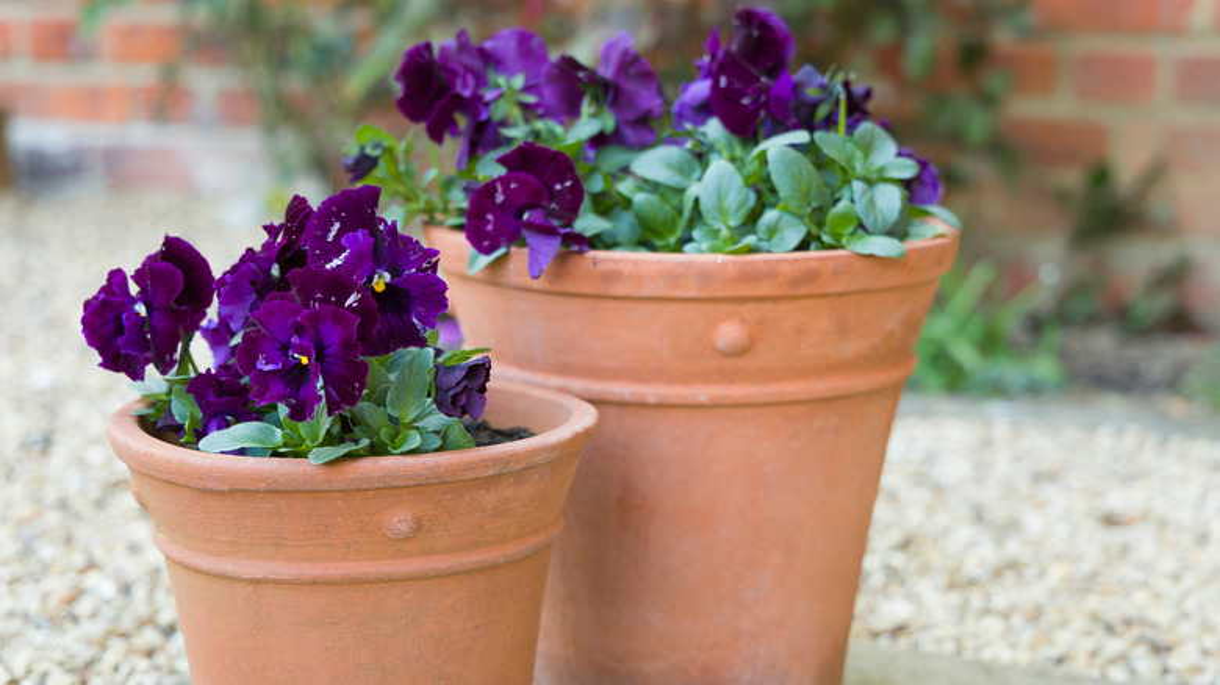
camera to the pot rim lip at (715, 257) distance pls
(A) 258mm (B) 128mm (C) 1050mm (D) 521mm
(C) 1050mm
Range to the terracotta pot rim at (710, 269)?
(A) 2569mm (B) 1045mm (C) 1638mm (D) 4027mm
(B) 1045mm
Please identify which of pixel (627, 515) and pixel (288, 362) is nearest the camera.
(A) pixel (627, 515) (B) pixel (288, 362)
(B) pixel (288, 362)
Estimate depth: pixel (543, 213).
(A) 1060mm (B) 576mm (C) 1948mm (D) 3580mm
(A) 1060mm
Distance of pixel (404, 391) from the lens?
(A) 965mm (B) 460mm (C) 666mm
(A) 965mm
